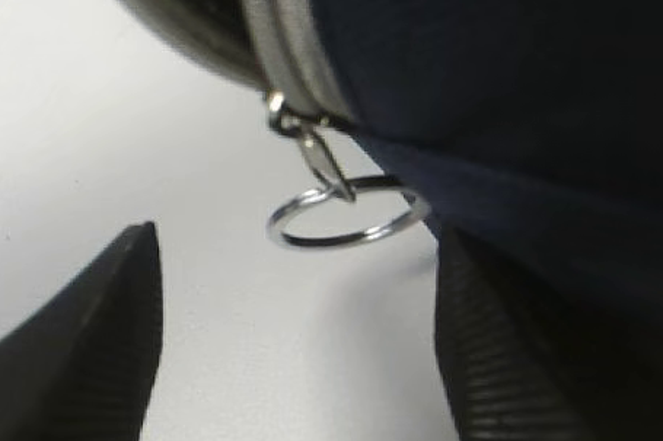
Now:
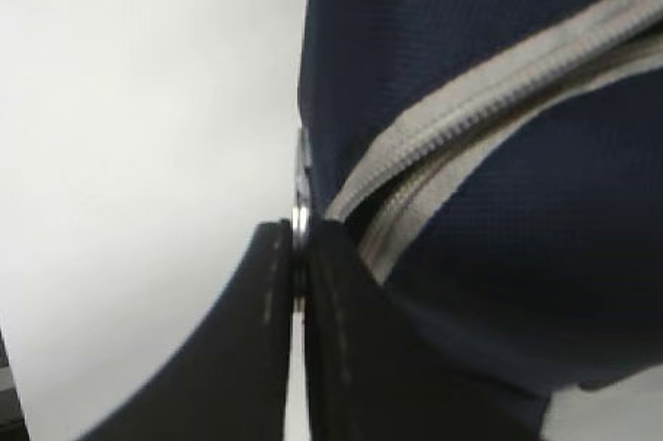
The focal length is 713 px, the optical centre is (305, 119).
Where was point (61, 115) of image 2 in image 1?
out of view
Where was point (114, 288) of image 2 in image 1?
[41, 199]
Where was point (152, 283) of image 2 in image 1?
[94, 186]
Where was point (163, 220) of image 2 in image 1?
[111, 102]
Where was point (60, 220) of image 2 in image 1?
out of view
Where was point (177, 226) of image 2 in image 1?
[129, 107]
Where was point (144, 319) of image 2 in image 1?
[84, 236]
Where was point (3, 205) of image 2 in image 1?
out of view
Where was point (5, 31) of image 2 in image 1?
out of view
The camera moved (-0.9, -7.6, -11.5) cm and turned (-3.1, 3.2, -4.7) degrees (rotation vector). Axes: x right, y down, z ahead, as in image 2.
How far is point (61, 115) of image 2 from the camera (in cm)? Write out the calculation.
Match in image 1: out of view, so can't triangulate
Depth ≈ 39.3 cm
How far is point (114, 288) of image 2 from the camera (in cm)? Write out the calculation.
Match in image 1: (41, 199)
Lens distortion: small
Corrected for the turn = (41, 199) rotated by (3.1, -3.2, 4.7) degrees = (-8, 138)
Shift in y = 138 − 288 = -150 px
Pixels from centre = 138 − 119 = 19 px
Depth = (focal length × move down − pixels from centre × move ahead) / shift = (713 × (-7.6) − 19 × (-11.5)) / (-150) = (-5418.8 − (-218.5)) / (-150) = -5200.3 / (-150) = 34.7 cm
